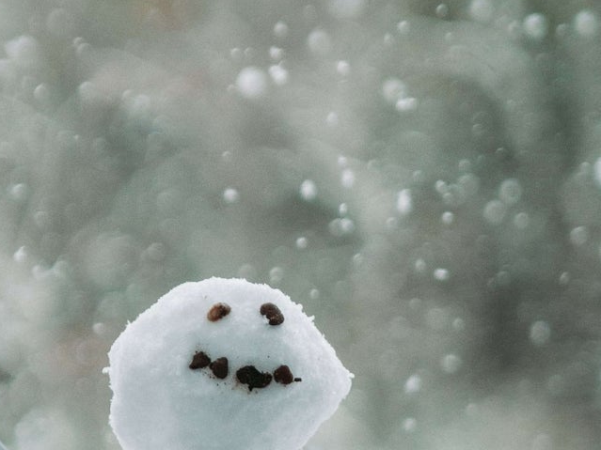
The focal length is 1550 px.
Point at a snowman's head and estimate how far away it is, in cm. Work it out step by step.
Pixel: (222, 374)
Edge pixels: (112, 383), (341, 363)
Span in the image = sqrt((341 - 112)^2 + (383 - 363)^2) = 230 px
Real span ≈ 10.0 cm
Depth = focal length * real span / span in the image = 1550 * 10.0 / 230 = 67.4 cm
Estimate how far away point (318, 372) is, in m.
0.68
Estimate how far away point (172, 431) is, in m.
0.67
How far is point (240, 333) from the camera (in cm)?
66.8
